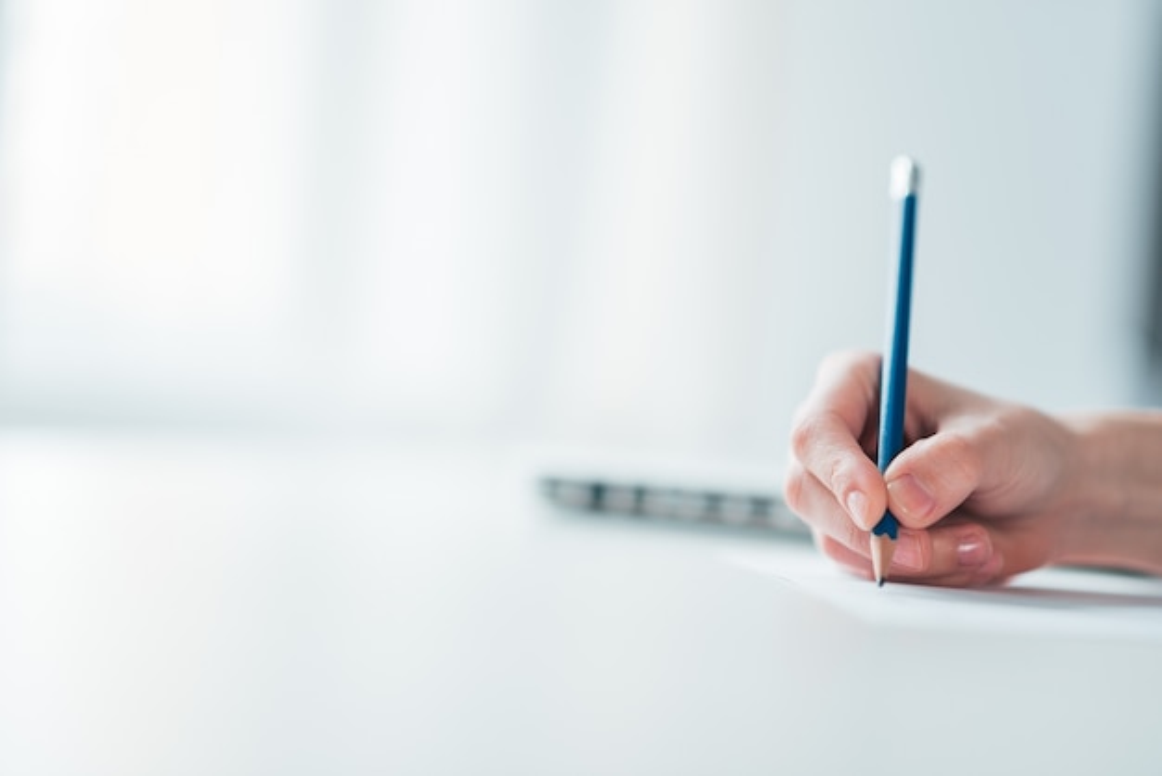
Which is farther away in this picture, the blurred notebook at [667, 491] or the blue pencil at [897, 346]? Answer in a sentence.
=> The blurred notebook is deeper.
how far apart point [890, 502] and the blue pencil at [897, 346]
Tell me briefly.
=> Around 4.9 centimeters, point to point.
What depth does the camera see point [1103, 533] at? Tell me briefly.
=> Depth: 73.0 centimeters.
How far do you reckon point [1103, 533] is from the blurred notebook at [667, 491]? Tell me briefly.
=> Best guess: 27.0 centimeters.
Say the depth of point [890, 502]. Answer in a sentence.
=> The camera is 61.5 centimeters from point [890, 502].
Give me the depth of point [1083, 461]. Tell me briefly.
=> About 71.6 centimeters from the camera.
